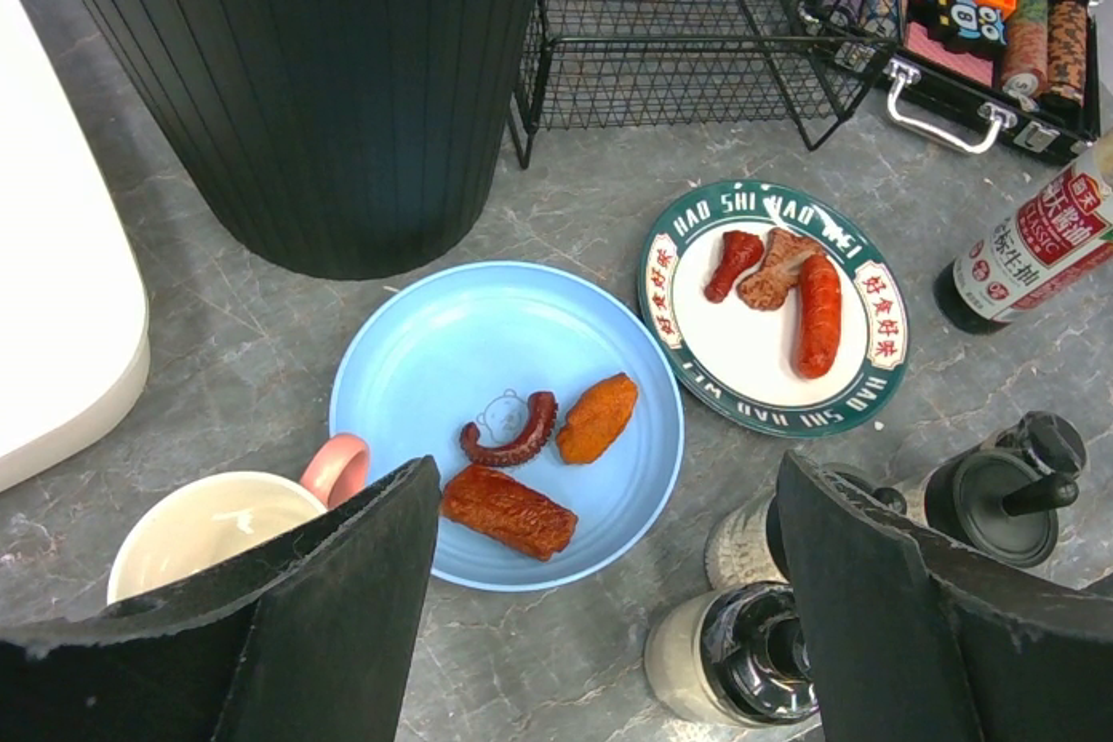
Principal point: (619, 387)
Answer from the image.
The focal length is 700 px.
With axes x right, y down, z forward, give the vector in m that goes from the camera to the pink handle.

(-0.123, 0.036, 0.300)

Compute the position of the pink-handled mug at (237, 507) relative to the camera in m. Axis convention: x right, y down, z forward.

(-0.157, 0.050, 0.284)

